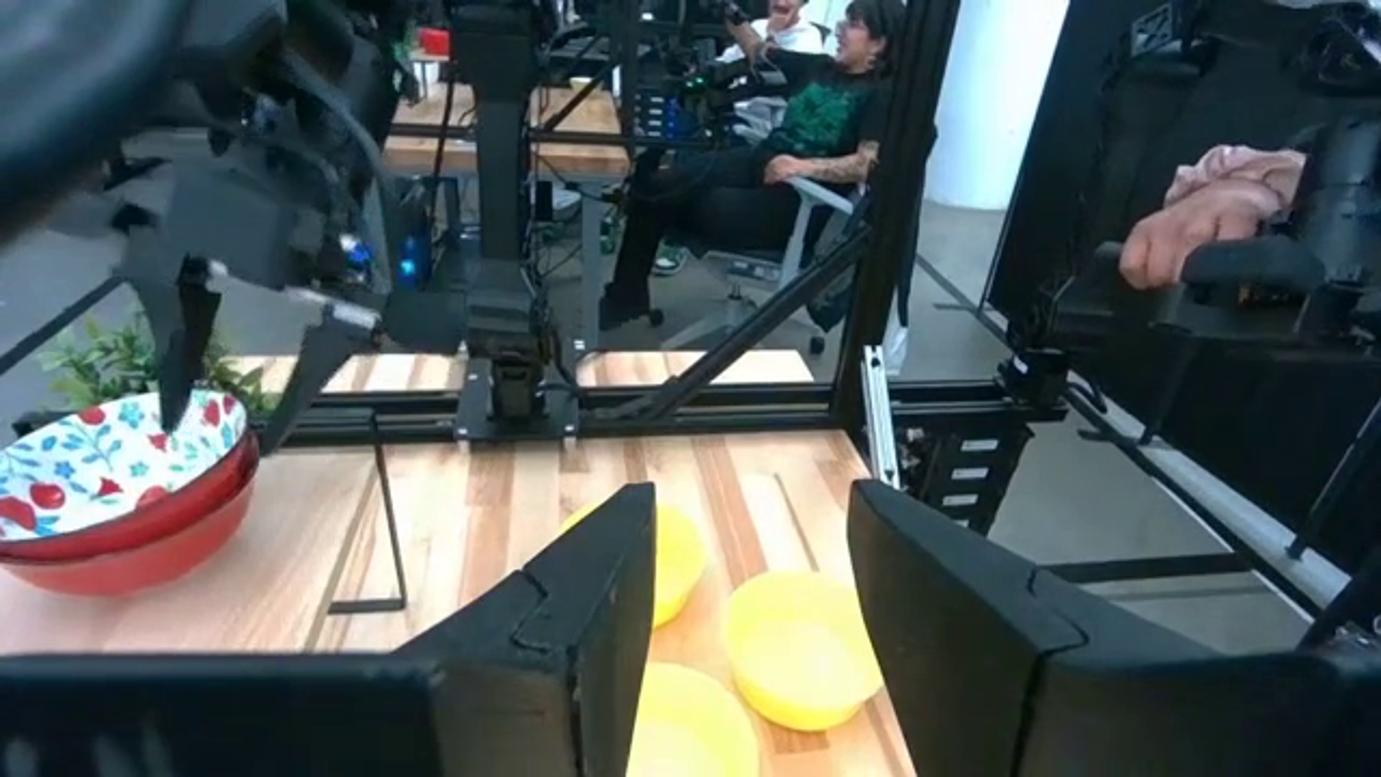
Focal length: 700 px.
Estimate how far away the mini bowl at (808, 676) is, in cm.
49.1
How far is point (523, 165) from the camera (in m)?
0.567
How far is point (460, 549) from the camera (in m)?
0.593
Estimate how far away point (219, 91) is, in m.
0.270
